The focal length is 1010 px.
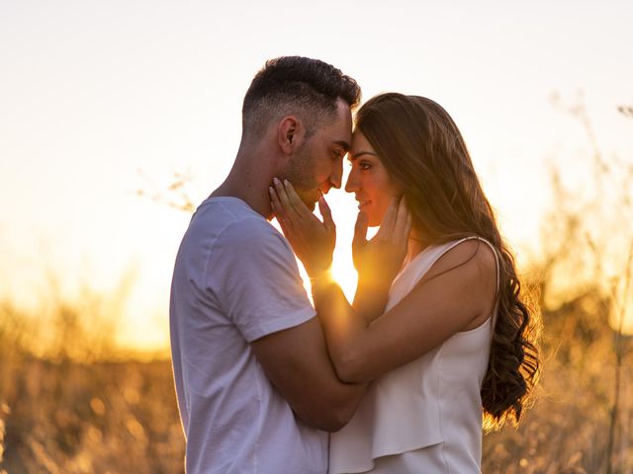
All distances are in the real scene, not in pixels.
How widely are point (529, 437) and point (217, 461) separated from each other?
9.16 ft

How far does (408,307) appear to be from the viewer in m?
3.03

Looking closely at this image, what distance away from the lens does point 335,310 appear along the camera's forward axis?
299cm

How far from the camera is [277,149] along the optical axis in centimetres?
315

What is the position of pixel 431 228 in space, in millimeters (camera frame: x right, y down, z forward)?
(381, -28, 3336)

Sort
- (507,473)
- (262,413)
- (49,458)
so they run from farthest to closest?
(49,458), (507,473), (262,413)

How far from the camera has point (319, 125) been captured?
10.6 ft

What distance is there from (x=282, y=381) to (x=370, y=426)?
0.45m

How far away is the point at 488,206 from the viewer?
347 centimetres

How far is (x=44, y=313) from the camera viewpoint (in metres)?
11.2

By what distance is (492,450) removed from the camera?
531 centimetres

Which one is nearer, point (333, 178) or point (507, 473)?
point (333, 178)

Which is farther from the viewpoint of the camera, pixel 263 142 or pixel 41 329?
pixel 41 329

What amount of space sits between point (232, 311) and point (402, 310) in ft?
1.72

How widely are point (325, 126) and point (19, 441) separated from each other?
803 centimetres

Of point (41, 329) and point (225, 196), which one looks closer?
point (225, 196)

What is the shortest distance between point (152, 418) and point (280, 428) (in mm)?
6171

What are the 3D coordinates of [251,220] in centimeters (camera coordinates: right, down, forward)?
(-18, -5, 286)

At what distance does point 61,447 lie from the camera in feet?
33.4

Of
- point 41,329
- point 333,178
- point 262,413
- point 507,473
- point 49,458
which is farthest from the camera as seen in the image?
point 41,329

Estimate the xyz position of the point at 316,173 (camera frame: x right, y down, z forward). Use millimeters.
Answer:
(-2, -205, 3240)

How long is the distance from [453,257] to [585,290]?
21.4ft

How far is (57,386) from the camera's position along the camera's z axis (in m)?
11.0
